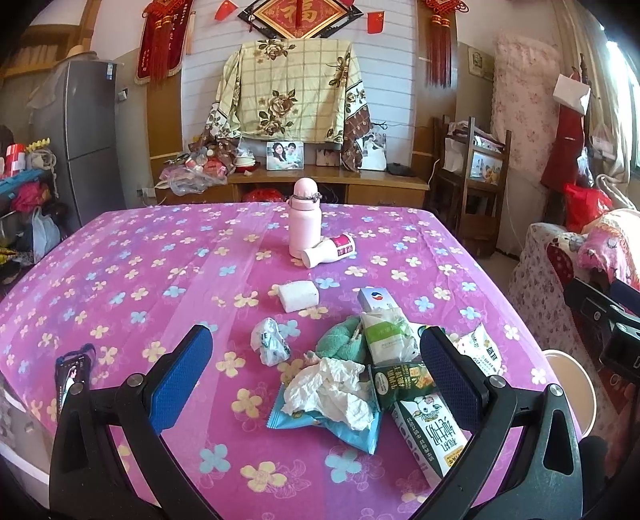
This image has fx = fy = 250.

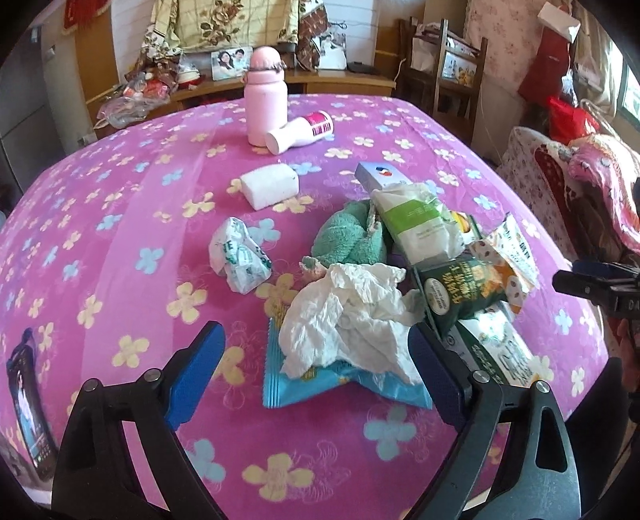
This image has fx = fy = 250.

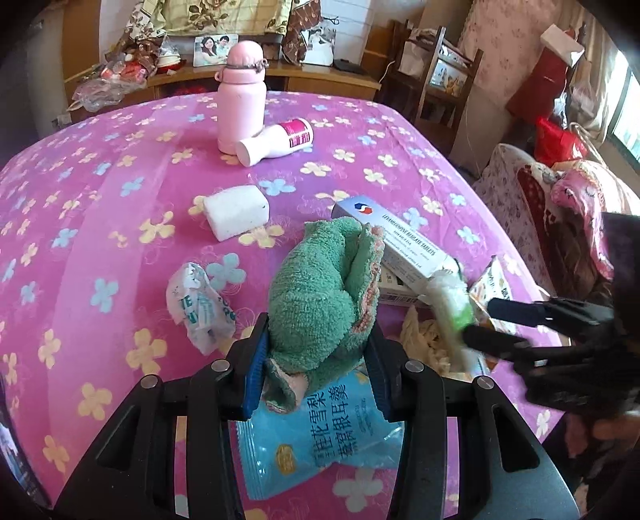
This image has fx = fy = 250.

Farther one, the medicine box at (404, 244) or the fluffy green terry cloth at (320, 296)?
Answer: the medicine box
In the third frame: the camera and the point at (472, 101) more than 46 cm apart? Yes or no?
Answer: yes
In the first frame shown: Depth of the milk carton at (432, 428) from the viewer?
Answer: 18.6 cm
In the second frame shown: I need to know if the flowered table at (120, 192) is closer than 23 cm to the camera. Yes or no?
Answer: no
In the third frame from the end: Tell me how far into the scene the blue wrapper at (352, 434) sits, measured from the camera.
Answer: 20.4 cm
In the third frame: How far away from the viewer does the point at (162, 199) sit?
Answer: 24.9 cm
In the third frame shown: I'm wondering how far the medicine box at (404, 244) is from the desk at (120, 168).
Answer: 40.9 cm
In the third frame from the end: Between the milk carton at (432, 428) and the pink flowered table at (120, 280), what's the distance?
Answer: 62.8 cm
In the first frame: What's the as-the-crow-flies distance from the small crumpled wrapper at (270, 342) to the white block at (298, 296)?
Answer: 10.2 cm
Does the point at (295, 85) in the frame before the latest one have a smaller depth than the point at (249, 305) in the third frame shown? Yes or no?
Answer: no
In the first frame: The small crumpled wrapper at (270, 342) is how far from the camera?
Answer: 29.8 cm
